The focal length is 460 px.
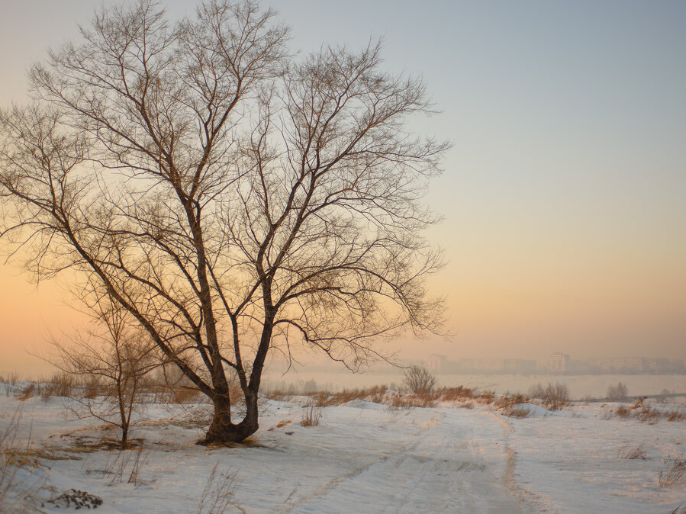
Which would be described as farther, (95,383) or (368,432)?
(368,432)

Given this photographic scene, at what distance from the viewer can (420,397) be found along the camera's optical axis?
3001 centimetres

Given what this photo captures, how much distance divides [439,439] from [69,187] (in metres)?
10.7

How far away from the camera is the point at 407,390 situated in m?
39.8

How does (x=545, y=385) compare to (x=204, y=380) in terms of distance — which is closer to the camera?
(x=204, y=380)

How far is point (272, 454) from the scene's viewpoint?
9.21m

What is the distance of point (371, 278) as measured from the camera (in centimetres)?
954

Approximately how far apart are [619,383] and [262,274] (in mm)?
57220

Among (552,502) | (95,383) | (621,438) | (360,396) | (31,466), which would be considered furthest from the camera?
(360,396)

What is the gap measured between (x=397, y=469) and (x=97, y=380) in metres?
5.67

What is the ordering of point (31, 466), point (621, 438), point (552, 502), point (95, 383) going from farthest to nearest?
point (621, 438) > point (95, 383) > point (552, 502) > point (31, 466)

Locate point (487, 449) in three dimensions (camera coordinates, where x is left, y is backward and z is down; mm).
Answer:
(-3569, -11332, 4747)

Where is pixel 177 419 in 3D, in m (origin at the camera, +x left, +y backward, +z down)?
(4.21, -12.16, 4.16)

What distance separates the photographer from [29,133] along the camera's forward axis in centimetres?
859

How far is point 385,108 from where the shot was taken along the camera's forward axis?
10036mm

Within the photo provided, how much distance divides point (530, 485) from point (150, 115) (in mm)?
9739

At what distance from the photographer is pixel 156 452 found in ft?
27.4

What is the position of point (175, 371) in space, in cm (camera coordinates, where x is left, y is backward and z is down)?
(321, -915, 219)

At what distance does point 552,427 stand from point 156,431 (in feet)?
42.9

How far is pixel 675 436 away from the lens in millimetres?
12971

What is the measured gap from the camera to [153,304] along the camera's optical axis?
28.1 ft

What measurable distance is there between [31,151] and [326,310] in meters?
6.05

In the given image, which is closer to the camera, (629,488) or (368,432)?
(629,488)
